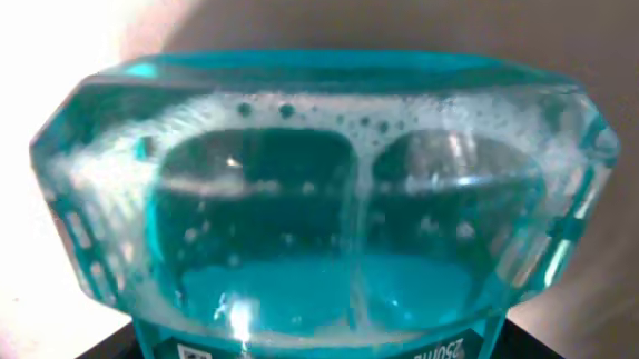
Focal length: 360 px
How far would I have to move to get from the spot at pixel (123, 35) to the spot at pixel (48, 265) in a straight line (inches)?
The actual distance between the spot at pixel (123, 35) and the spot at pixel (48, 265) is close to 2.6 in.
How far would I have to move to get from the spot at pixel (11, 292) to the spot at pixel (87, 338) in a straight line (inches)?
The actual distance between the spot at pixel (11, 292) and the spot at pixel (87, 338) is close to 1.0 in.
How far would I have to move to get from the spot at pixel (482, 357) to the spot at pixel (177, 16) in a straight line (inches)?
The actual distance between the spot at pixel (482, 357) and the spot at pixel (177, 16) is close to 3.5 in.
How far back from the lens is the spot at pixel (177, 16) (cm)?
The depth of the spot at pixel (177, 16) is 7.3 cm.
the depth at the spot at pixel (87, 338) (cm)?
Measured from the camera, the spot at pixel (87, 338) is 10.9 cm away.
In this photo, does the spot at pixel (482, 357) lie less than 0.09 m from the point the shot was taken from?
Yes
